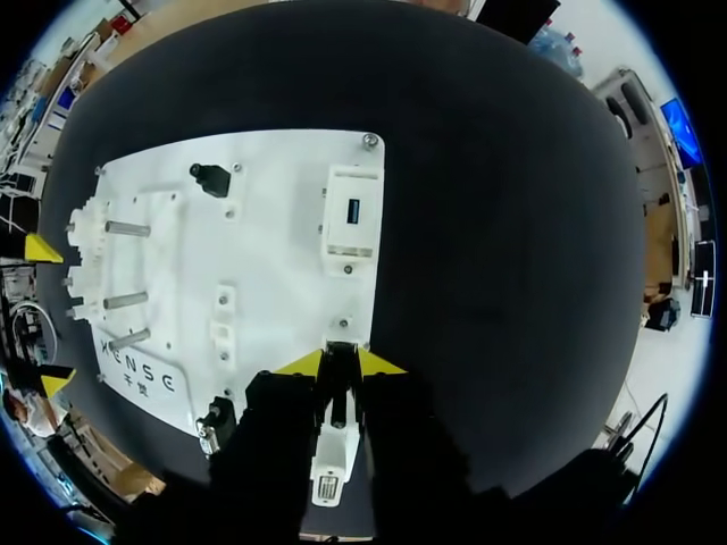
the spot at x=443, y=334 depth estimate: 14.1 cm
the spot at x=251, y=278 depth estimate: 13.7 cm
the spot at x=147, y=309 depth estimate: 13.4 cm
the spot at x=542, y=345 depth estimate: 14.1 cm
the spot at x=262, y=378 depth estimate: 7.3 cm
the spot at x=440, y=292 depth estimate: 14.1 cm
range to the spot at x=226, y=409: 12.3 cm
3D distance between the spot at x=443, y=334 and the spot at x=251, y=278: 12.4 cm
